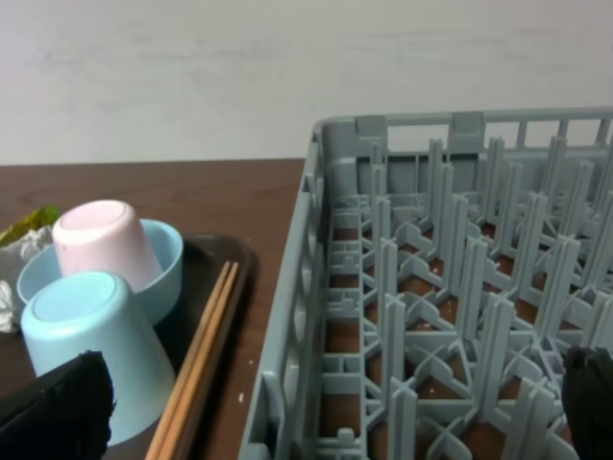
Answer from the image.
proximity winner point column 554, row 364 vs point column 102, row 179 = Point column 554, row 364
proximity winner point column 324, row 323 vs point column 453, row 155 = Point column 324, row 323
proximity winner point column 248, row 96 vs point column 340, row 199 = Point column 340, row 199
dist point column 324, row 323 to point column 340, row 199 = 17.1 cm
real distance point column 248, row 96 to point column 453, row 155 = 27.4 cm
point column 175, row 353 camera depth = 33.2 cm
